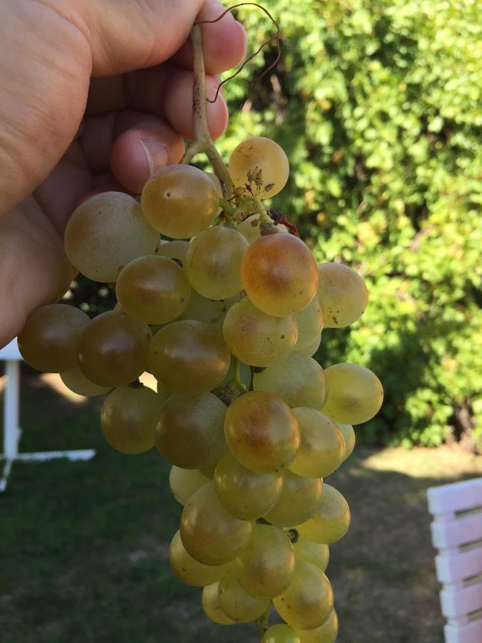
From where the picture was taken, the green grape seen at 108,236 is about 0.22 metres away.
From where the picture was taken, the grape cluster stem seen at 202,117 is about 0.23 metres away.
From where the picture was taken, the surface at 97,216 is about 0.22 metres away.
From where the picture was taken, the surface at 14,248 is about 0.24 metres away.
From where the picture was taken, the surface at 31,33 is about 0.22 metres away.
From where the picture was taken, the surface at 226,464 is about 0.21 metres away.
